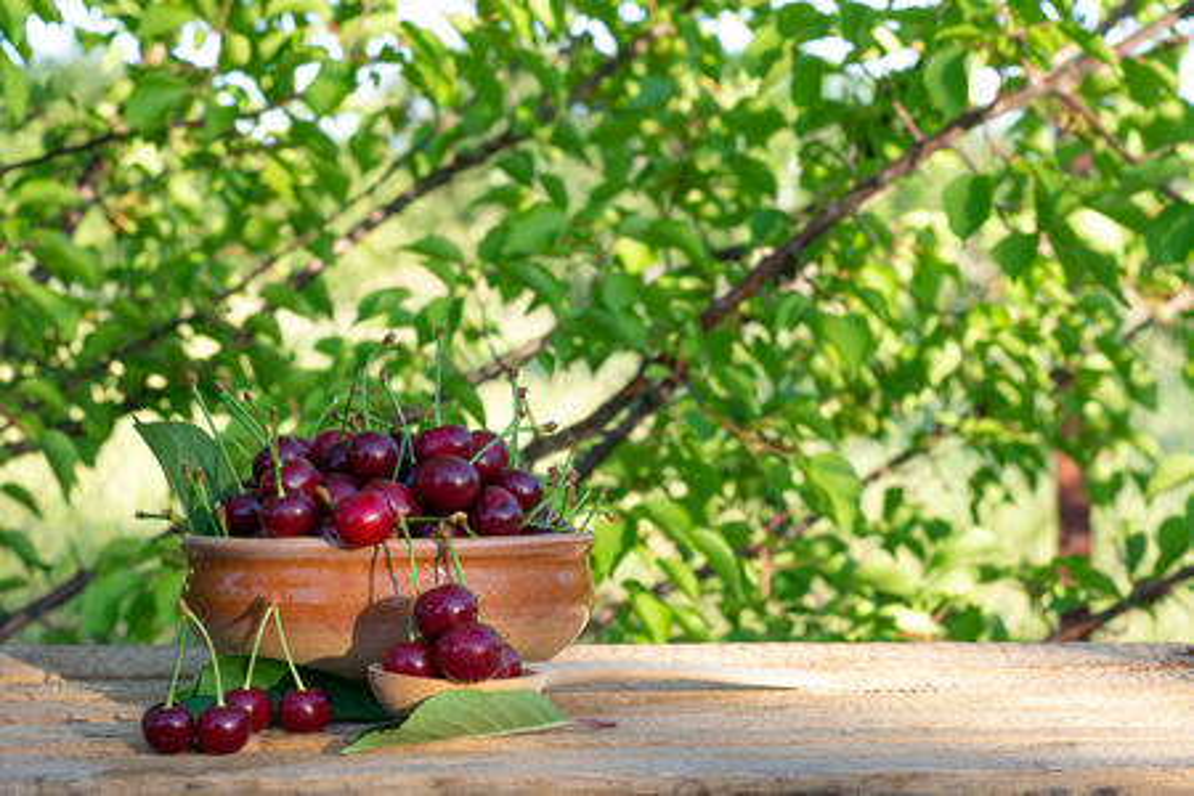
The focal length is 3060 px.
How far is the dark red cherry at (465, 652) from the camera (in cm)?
136.6
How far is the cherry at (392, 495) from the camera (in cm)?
141.3
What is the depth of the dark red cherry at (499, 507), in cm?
143.8
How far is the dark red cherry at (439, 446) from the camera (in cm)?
145.0
